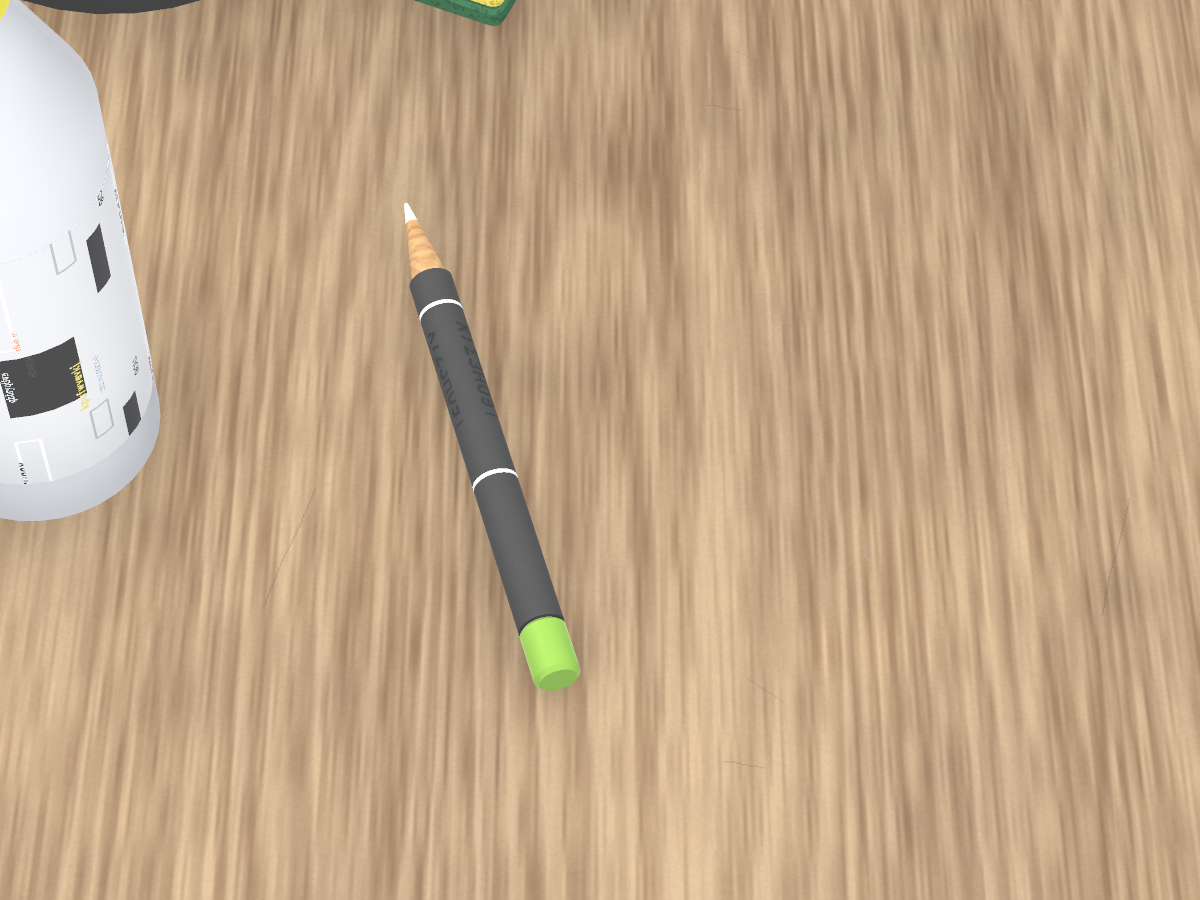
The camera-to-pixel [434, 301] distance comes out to 25.0 inches.
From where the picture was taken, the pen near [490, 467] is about 23.9 inches away.
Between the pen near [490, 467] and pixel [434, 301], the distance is 1.9 inches.
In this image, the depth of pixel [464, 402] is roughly 24.3 inches.
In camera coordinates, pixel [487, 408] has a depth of 24.3 inches.
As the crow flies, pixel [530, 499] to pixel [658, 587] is 1.4 inches.
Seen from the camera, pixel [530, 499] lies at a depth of 24.2 inches.
